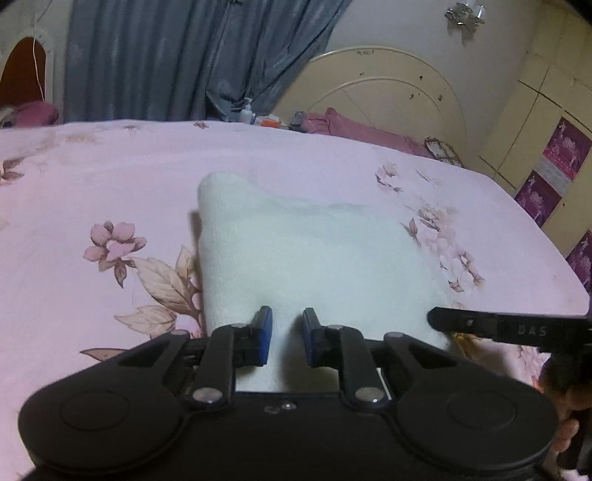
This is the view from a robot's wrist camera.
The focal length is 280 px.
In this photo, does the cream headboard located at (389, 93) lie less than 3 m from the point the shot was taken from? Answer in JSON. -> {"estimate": true}
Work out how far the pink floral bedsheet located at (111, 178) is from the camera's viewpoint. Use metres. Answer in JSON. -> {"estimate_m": 0.228}
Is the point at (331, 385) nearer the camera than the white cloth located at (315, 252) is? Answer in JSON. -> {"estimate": true}
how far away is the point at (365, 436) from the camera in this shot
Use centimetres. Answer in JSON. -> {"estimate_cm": 4.9}
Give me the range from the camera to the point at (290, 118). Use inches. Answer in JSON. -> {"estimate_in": 57.1}
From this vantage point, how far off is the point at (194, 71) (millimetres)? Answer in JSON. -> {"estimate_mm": 1074}
